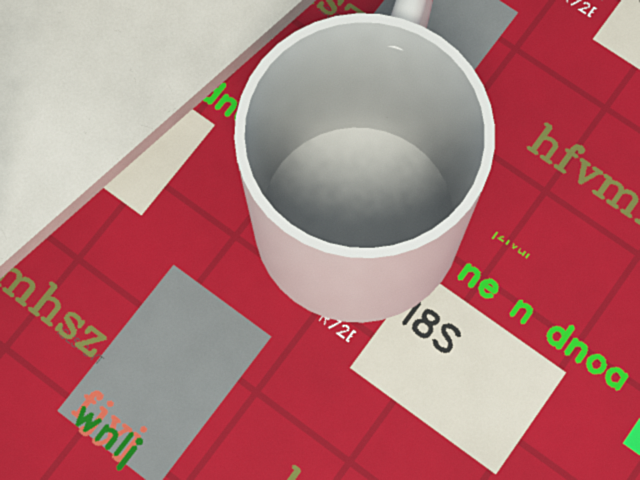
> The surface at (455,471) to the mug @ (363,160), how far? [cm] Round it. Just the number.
12
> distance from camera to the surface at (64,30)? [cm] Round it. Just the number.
46
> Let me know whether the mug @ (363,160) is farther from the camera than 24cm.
yes
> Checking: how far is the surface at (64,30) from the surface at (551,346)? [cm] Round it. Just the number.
22
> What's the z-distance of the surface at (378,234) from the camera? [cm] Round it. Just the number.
44
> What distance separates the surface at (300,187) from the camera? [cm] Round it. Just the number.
45
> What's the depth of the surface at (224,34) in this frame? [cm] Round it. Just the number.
46
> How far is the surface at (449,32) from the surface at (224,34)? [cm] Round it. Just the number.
9
